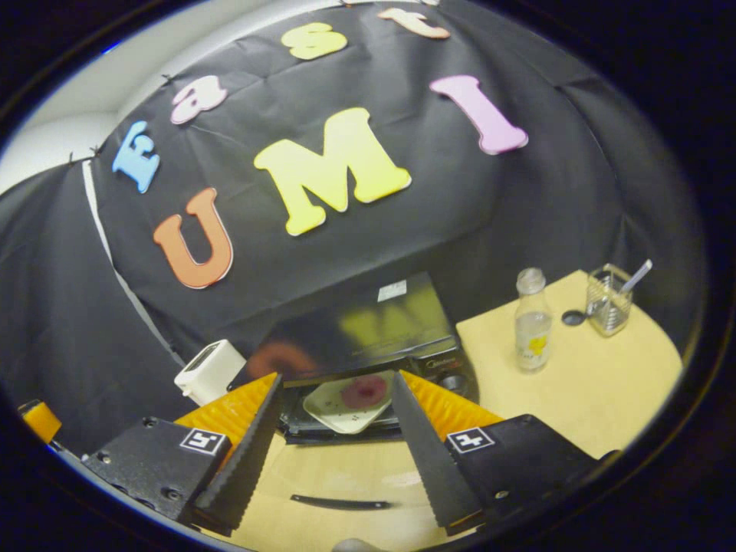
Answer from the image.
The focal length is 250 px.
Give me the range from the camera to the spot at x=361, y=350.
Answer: 30.4 cm
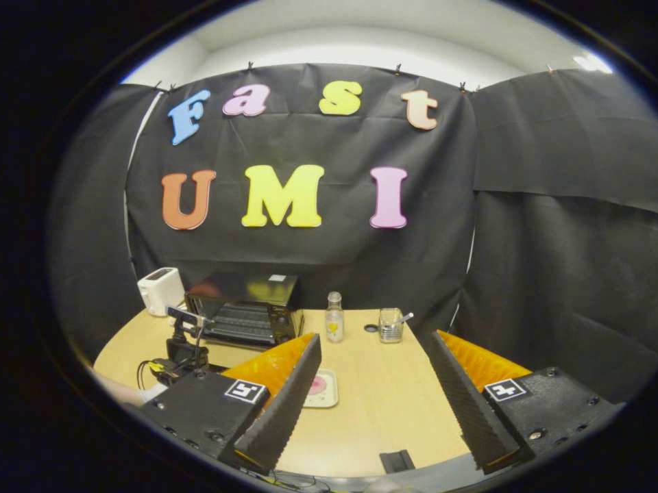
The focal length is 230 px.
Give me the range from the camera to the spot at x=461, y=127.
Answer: 83.0 cm
